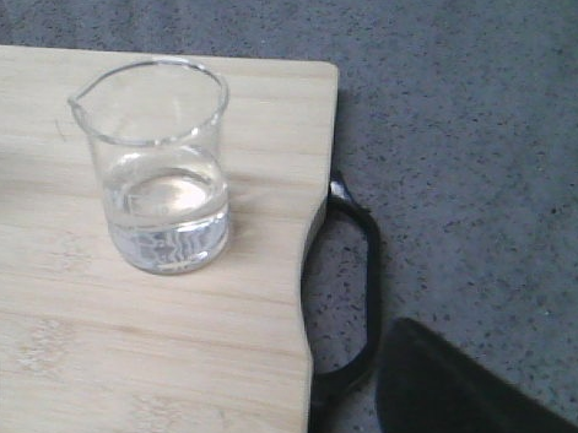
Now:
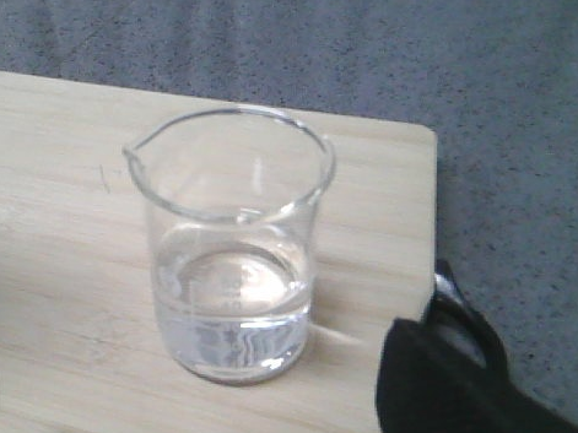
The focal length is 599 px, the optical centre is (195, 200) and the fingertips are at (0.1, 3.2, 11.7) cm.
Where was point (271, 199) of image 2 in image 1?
[185, 128]
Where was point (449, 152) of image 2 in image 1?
[354, 83]
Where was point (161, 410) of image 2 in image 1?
[118, 297]
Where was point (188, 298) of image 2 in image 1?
[129, 209]
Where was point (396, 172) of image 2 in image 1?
[303, 103]
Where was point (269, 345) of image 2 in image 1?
[195, 242]
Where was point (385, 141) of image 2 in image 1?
[295, 78]
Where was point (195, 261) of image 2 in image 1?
[137, 186]
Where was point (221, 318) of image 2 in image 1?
[159, 227]
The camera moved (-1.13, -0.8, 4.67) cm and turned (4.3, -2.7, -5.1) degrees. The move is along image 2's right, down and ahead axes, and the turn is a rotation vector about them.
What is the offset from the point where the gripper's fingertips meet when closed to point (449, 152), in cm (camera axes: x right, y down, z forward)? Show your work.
Match in image 1: (354, 83)
Lens distortion: small
With the camera's turn undone = (354, 83) rotated by (-4.3, 2.7, 5.1) degrees = (391, 144)
Disparity in x = 391 - 449 = -58 px
Pixels from centre = 391 - 195 = 196 px
Depth = (focal length * move right - pixels from centre * move ahead) / disparity = (599 * (-1.13) - 196 * 4.67) / (-58) = (-676.87 - 915.32) / (-58) = -1592.19 / (-58) = 27.5 cm
Right of the camera = (x - centre x) * depth / focal length = (449 - 195) * 27.5 / 599 = 11.7 cm
Down from the camera = (y - centre y) * depth / focal length = (152 - 200) * 27.5 / 599 = -2.2 cm
From the fingertips = (right, down, depth) - fingertips = (11.7, -2.2, 27.5) - (0.1, 3.2, 11.7) = (11.6, -5.4, 15.8) cm
Between the fingers? no
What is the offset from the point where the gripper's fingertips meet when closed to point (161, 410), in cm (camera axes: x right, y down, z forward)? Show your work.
Match in image 1: (118, 297)
Lens distortion: small
With the camera's turn undone = (118, 297) rotated by (-4.3, 2.7, 5.1) degrees = (135, 337)
Disparity in y = 337 - 410 = -73 px
Pixels from centre = 337 - 200 = 137 px
Depth = (focal length * move down - pixels from centre * move ahead) / disparity = (599 * (-0.8) - 137 * 4.67) / (-73) = (-479.2 - 639.79) / (-73) = -1118.99 / (-73) = 15.3 cm
Right of the camera = (x - centre x) * depth / focal length = (161 - 195) * 15.3 / 599 = -0.9 cm
Down from the camera = (y - centre y) * depth / focal length = (410 - 200) * 15.3 / 599 = 5.4 cm
From the fingertips = (right, down, depth) - fingertips = (-0.9, 5.4, 15.3) - (0.1, 3.2, 11.7) = (-1.0, 2.2, 3.6) cm
Between the fingers? no
